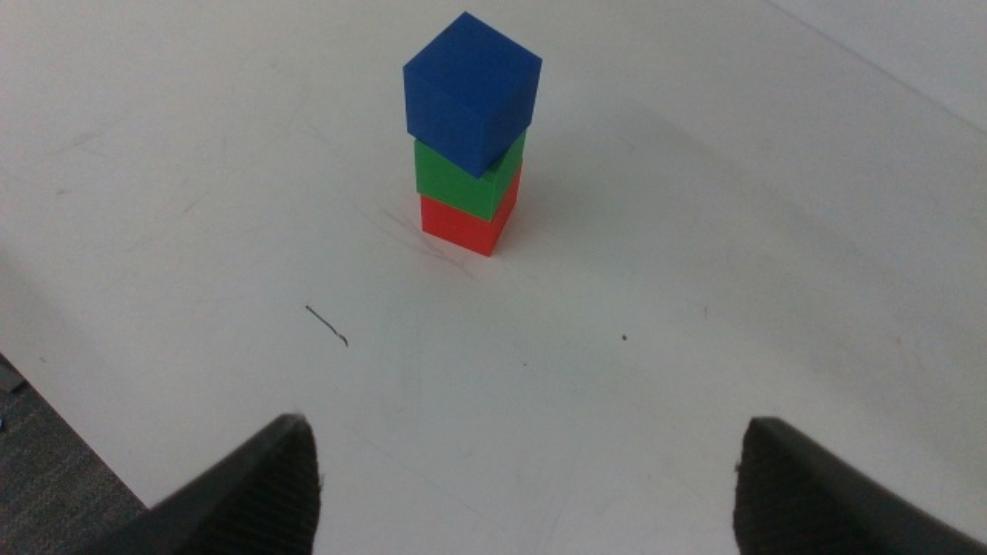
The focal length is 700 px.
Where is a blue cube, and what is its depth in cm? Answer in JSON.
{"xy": [471, 76], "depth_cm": 35.1}
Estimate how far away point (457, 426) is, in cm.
41.1
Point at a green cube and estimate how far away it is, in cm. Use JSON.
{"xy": [474, 195], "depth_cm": 41.0}
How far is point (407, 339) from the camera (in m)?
0.434
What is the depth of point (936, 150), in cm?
54.9
